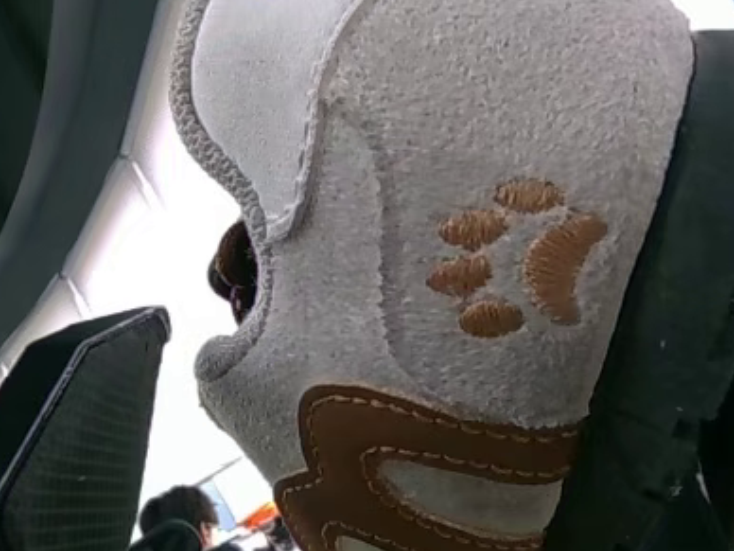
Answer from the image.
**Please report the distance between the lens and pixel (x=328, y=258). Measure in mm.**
Approximately 81mm

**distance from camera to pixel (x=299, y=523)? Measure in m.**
Approximately 0.102m

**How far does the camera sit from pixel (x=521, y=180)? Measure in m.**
Approximately 0.076m

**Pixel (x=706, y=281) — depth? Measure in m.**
Approximately 0.070m

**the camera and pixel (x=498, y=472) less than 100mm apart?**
Yes

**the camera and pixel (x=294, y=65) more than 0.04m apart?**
Yes

